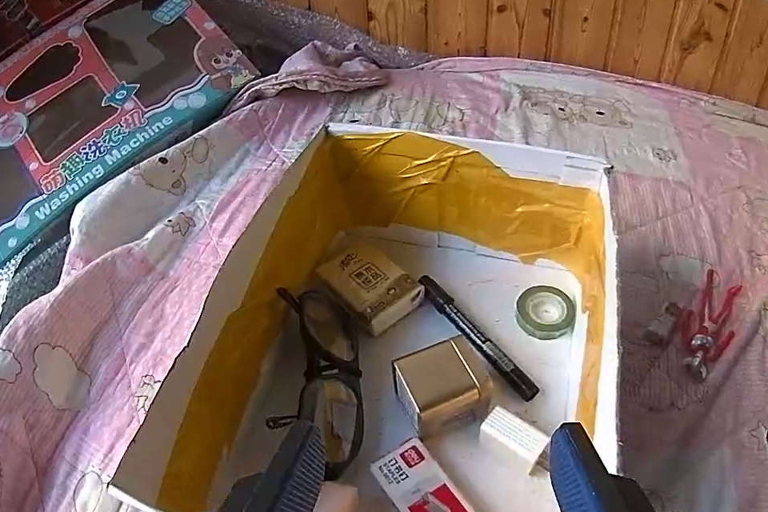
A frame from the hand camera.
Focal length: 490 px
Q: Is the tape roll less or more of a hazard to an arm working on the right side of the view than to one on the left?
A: more
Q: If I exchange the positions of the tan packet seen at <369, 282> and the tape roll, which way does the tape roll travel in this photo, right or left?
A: left
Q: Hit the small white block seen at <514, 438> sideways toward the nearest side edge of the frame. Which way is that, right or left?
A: right
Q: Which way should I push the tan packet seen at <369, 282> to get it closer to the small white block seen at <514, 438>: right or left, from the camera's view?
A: right
